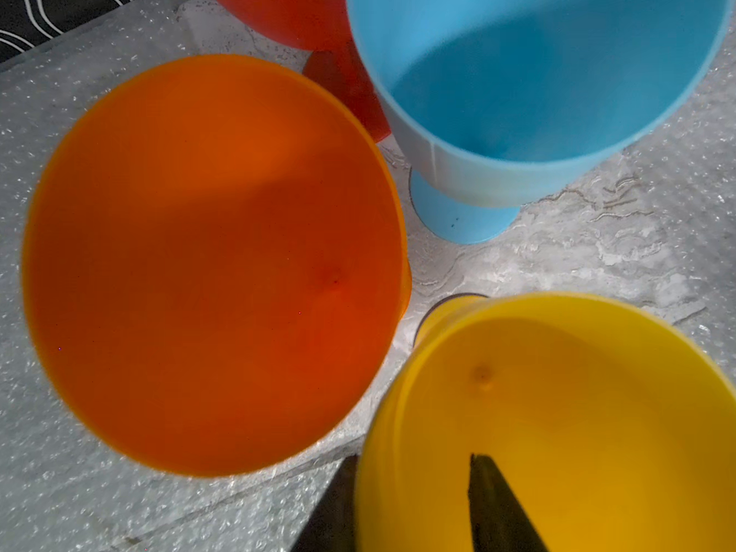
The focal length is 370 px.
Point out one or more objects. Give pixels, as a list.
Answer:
- orange goblet (210, 262)

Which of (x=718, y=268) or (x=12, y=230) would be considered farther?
(x=12, y=230)

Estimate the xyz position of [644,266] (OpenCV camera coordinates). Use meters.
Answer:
(0.176, -0.006, 0.212)

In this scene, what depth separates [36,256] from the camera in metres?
0.095

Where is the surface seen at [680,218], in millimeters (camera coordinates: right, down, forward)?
(199, -34, 208)

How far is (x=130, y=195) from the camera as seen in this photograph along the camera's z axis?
0.360 feet

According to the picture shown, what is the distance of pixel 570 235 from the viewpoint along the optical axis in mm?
221

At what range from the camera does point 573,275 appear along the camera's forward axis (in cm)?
22.0

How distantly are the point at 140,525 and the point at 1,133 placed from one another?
0.267 meters

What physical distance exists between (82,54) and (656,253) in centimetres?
40.4

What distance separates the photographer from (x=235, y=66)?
8.6 centimetres

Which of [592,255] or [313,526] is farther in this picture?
[592,255]

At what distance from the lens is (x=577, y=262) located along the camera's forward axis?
22.0 cm

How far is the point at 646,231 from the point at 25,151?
0.420 meters

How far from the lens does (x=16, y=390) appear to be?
0.943 ft

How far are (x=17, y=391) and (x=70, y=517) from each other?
0.087 m

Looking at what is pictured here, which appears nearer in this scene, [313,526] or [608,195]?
[313,526]

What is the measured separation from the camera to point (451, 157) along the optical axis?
0.075m
